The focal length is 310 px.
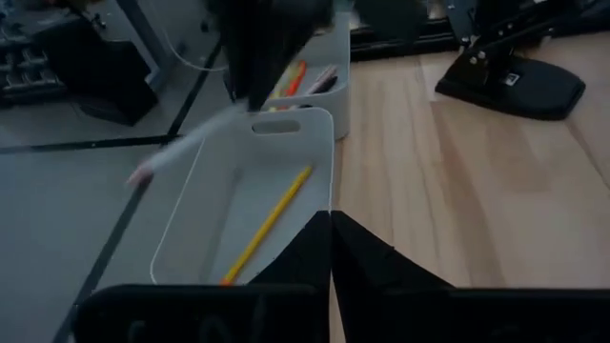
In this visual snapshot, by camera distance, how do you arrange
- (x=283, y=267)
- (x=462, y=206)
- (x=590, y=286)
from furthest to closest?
(x=462, y=206)
(x=590, y=286)
(x=283, y=267)

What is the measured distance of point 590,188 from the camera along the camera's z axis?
294 millimetres

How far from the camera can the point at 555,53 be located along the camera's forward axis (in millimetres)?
423

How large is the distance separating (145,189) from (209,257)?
1508 millimetres

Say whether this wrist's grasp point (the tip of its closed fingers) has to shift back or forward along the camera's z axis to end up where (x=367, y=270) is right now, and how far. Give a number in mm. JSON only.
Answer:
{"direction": "back", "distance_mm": 44}

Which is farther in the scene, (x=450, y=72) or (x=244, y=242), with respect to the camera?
(x=450, y=72)

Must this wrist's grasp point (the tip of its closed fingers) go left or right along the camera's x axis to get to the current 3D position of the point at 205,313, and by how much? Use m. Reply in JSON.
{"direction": "left", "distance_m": 0.022}

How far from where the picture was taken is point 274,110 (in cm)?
35.1

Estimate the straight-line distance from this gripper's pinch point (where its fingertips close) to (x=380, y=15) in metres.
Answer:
0.10

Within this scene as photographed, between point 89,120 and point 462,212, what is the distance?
254.9 cm

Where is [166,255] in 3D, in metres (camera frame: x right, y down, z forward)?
(-0.117, 0.068, 0.255)

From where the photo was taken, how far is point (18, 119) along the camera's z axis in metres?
2.37

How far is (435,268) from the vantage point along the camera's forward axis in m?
0.28

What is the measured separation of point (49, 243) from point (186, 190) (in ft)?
5.66

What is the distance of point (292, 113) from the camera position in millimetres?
332

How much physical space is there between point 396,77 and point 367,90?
48mm

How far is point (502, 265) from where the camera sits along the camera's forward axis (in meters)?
0.27

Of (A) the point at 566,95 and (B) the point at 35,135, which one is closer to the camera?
(A) the point at 566,95

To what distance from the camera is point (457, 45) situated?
460 millimetres

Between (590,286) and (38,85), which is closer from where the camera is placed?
(590,286)

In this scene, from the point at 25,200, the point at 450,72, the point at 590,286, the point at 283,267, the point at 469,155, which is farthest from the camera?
the point at 25,200

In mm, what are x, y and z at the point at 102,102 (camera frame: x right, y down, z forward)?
(-1298, -456, 1941)

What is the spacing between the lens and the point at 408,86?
0.44m

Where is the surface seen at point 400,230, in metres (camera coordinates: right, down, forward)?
(0.093, 0.055, 0.306)

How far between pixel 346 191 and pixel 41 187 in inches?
85.63

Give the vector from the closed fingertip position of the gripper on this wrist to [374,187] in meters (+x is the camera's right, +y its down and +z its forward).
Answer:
(0.065, -0.005, 0.235)

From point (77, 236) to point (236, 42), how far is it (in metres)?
1.75
